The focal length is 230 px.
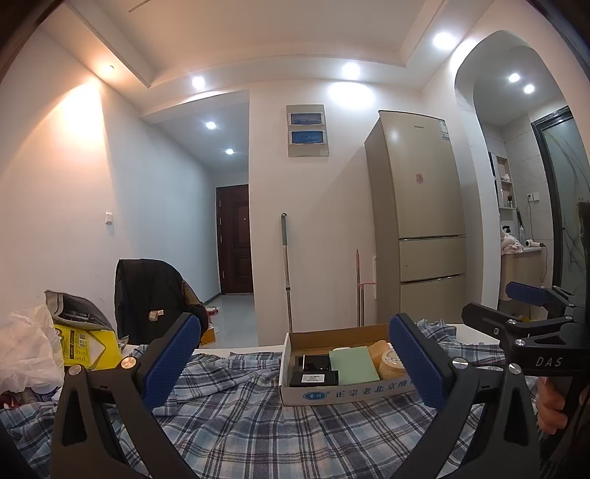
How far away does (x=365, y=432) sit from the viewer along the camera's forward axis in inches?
7.77

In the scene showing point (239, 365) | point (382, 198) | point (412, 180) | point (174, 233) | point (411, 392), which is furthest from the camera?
point (174, 233)

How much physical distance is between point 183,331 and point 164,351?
17 millimetres

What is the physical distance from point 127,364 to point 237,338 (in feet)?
8.019

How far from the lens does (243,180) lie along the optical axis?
434.3cm

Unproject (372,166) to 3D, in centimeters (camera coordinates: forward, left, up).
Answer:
(154.5, -57.7, 61.2)

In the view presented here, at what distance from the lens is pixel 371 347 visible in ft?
1.211

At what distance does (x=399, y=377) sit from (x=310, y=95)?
6.895 feet

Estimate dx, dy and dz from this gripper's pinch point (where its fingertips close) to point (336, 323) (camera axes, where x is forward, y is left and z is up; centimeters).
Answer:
(154.9, -32.4, -54.6)

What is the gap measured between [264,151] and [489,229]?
1877 mm

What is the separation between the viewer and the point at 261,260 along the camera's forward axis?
1703mm

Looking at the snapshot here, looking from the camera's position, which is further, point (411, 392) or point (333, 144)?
point (333, 144)

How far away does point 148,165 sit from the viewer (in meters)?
2.055

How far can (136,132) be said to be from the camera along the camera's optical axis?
174.1 cm

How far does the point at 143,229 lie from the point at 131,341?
4.431ft

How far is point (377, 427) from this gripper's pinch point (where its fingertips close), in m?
0.226

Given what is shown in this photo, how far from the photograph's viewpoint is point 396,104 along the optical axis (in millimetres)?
1661

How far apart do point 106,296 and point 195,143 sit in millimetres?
2416

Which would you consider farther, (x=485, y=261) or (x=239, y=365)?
(x=485, y=261)

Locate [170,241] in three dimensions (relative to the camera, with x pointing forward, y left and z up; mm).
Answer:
(2618, 1606, 97)

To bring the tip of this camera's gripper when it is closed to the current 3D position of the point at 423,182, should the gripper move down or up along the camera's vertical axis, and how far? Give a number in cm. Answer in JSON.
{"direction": "up", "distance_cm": 43.3}

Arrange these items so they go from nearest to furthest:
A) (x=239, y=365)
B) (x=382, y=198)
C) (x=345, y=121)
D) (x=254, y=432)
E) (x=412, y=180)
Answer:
(x=254, y=432), (x=239, y=365), (x=412, y=180), (x=382, y=198), (x=345, y=121)

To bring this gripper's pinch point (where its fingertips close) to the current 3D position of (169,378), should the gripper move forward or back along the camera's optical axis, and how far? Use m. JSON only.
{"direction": "back", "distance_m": 0.057}

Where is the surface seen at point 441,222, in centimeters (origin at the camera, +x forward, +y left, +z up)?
(117.4, -89.9, 16.2)

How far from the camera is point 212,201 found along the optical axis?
13.953ft

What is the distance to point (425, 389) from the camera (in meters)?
0.067
